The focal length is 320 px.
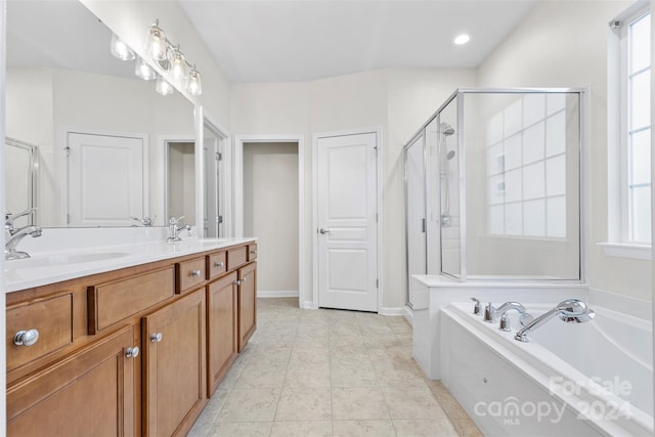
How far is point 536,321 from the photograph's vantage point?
1.28 metres

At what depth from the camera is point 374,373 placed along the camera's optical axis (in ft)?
6.67

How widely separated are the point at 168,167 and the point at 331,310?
2216 millimetres

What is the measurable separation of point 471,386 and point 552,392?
0.60 meters

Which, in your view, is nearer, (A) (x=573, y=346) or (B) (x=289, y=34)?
(A) (x=573, y=346)

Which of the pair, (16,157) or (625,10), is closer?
(16,157)

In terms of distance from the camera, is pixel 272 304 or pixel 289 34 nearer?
pixel 289 34

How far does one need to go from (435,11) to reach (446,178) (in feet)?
4.34

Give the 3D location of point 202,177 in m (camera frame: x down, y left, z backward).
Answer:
(-0.33, 1.02, -2.64)

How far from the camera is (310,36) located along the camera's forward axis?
281cm

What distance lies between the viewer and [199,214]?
2.60 metres

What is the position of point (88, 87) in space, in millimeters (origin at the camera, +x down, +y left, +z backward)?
(-614, 1120, -1521)

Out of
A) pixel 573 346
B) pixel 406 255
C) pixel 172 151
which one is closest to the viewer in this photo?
pixel 573 346

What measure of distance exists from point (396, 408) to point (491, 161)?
1828 millimetres

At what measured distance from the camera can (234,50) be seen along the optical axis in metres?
3.02

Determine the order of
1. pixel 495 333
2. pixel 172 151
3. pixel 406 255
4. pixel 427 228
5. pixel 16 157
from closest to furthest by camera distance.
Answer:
pixel 16 157
pixel 495 333
pixel 172 151
pixel 427 228
pixel 406 255

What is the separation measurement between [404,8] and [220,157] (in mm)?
2188

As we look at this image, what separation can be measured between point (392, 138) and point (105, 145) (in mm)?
2543

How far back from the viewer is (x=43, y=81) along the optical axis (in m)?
1.27

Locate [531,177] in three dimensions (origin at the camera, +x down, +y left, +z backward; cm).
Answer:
(-29, -143, -228)

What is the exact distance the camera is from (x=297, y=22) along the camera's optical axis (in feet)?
8.59

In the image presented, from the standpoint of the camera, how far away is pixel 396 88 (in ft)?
11.0

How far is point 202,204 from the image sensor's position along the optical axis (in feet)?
8.74
